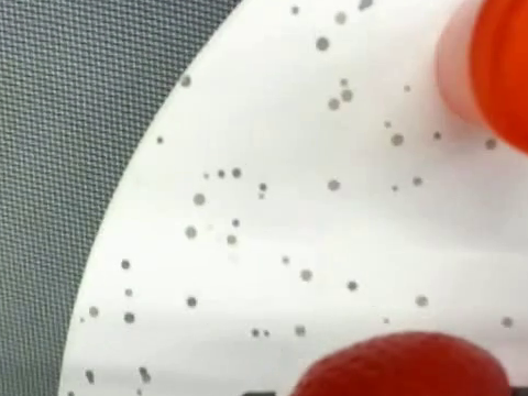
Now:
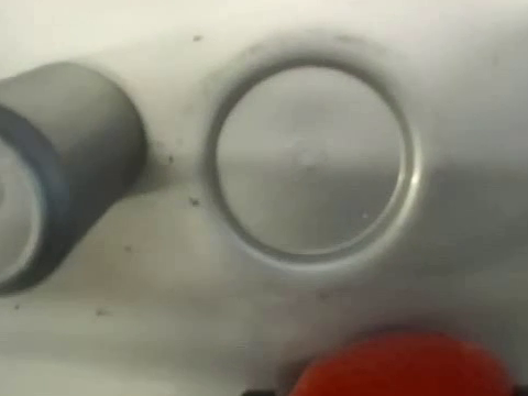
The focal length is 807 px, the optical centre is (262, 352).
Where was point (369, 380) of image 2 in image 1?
moved
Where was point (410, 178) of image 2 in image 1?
out of view
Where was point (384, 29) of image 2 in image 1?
out of view
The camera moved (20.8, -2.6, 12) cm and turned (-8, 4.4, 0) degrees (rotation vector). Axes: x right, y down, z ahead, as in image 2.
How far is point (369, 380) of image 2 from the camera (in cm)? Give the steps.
Match in image 1: it moved, so can't triangulate
Depth ~ 15.5 cm
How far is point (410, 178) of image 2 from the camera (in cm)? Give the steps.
Match in image 1: out of view, so can't triangulate
Depth ~ 16.2 cm
